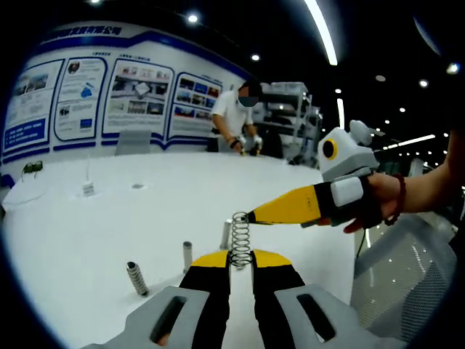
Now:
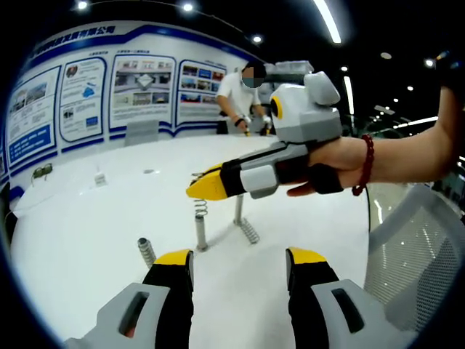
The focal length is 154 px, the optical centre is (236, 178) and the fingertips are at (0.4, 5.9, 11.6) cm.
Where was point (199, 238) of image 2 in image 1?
[186, 263]
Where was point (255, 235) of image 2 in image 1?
[240, 262]
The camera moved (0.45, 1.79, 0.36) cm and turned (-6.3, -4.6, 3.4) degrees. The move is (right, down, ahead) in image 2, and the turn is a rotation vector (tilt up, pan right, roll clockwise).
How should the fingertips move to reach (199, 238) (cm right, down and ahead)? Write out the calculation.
Match in image 1: (186, 263)
Lens distortion: too large to triangulate
Depth ≈ 19.1 cm
Right of the camera ≈ -5.0 cm
Down from the camera ≈ 8.0 cm
Offset = (right, down, depth) - fingertips = (-5.0, 8.0, 19.1) - (0.4, 5.9, 11.6) = (-5.4, 2.1, 7.5) cm
Between the fingers? no
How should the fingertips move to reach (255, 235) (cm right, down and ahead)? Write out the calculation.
Match in image 1: (240, 262)
Lens distortion: too large to triangulate
Depth ≈ 22.8 cm
Right of the camera ≈ 2.9 cm
Down from the camera ≈ 8.9 cm
Offset = (right, down, depth) - fingertips = (2.9, 8.9, 22.8) - (0.4, 5.9, 11.6) = (2.5, 3.0, 11.2) cm
Between the fingers? no
